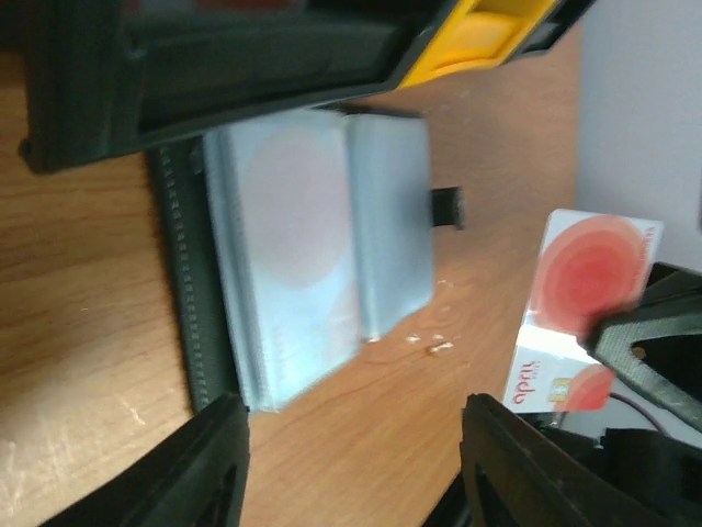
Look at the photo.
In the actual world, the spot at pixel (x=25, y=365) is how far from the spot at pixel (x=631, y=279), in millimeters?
203 millimeters

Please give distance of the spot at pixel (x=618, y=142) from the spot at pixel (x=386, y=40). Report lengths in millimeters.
650 millimeters

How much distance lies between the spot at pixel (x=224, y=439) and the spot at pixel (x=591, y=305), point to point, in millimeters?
153 millimeters

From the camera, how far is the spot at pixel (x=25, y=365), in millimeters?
95 millimeters

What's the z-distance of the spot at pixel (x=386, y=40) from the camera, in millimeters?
126 millimeters

